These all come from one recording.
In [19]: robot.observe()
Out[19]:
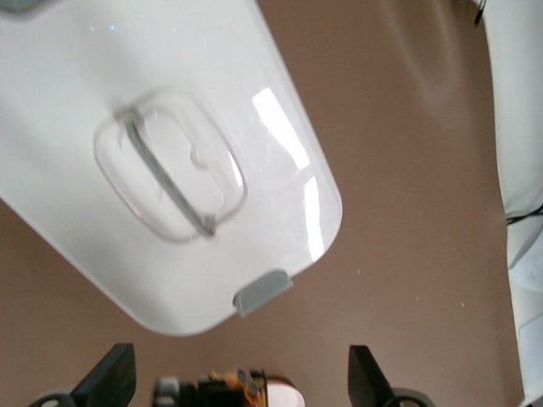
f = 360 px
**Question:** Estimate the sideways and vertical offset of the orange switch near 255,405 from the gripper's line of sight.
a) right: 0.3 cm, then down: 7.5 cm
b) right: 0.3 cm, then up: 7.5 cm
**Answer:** a

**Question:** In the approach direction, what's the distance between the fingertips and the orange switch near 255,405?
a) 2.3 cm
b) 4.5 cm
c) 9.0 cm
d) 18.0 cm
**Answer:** c

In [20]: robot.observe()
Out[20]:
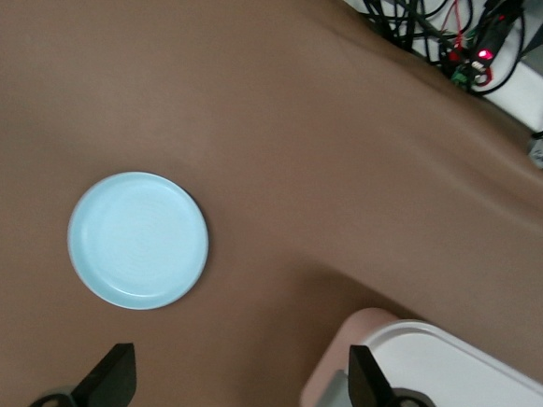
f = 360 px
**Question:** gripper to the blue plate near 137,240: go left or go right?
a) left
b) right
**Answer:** a

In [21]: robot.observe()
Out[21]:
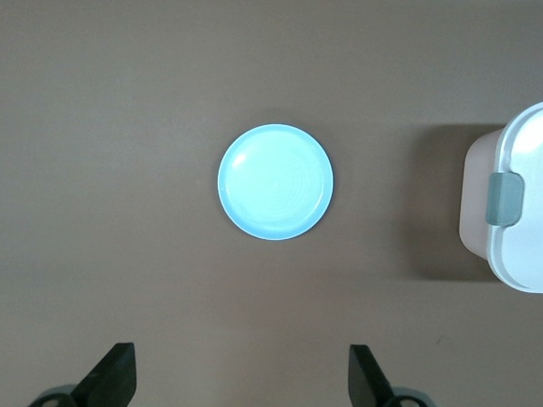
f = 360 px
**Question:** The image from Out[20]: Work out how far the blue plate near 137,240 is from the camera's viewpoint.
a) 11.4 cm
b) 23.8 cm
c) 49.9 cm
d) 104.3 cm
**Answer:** c

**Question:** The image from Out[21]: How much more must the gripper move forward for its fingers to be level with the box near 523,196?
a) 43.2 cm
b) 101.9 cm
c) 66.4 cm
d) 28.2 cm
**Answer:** d

